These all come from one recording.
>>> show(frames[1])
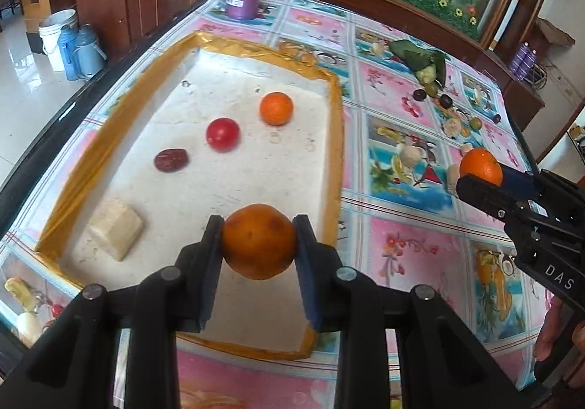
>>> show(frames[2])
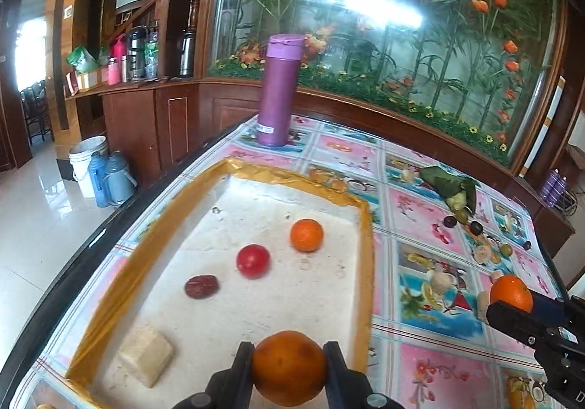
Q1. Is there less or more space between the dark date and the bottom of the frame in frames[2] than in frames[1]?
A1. Less.

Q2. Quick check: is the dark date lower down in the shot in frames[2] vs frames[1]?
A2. Yes.

